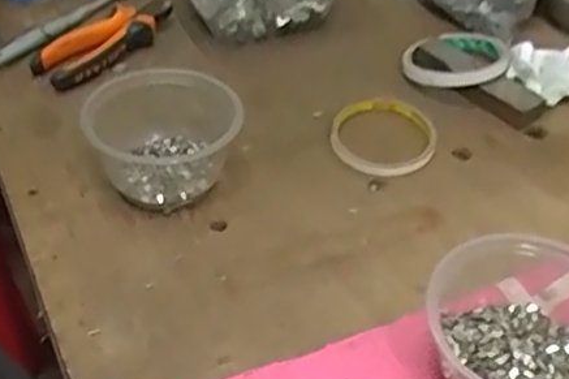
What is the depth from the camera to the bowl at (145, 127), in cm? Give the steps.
Opposite edges: (80, 126), (242, 126)
Real size across the view ≈ 12.3 cm
Apparent size = 242 - 80 = 162 px
Focal length ≈ 770 px
Depth = focal length · real size / apparent size = 770 · 12.3 / 162 = 58.5 cm
